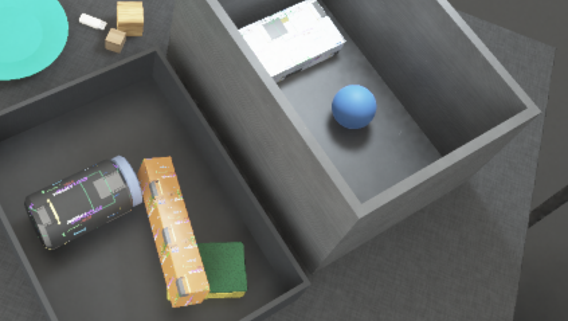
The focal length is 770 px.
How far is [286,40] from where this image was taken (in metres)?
1.18

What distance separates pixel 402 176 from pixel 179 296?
1.334 feet

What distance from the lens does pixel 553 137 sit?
2218mm

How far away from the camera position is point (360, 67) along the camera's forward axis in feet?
4.07

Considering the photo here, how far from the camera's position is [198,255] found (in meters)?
0.97

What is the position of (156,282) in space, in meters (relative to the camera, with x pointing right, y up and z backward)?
(-0.169, -0.161, -1.019)

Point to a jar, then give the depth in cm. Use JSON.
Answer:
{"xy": [83, 202], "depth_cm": 96.4}

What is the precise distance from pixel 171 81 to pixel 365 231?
0.34m

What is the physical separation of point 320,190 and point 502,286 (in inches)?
14.28

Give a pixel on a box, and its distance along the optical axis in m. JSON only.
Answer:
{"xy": [172, 233], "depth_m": 0.974}

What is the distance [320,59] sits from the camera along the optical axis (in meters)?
1.22

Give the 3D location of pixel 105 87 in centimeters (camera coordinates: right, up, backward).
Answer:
(-26.0, 10.5, -109.4)

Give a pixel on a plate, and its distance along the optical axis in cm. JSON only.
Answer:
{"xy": [6, 30], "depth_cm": 112.4}

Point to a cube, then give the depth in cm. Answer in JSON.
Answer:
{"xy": [130, 18], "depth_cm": 114.2}

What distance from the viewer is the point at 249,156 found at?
1.07 m

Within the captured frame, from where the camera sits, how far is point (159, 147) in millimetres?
1101

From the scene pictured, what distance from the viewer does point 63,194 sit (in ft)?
3.15

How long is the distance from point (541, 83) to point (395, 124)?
0.933 ft
